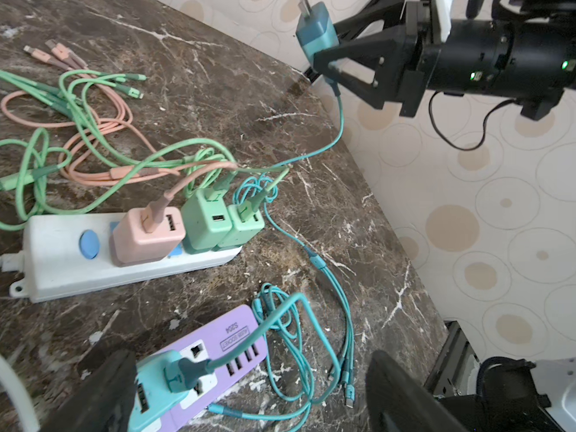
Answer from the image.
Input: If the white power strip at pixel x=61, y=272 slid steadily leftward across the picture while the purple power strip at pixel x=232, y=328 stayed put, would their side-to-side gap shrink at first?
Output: No
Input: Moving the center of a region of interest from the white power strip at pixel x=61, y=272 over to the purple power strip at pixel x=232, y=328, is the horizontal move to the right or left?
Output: Right
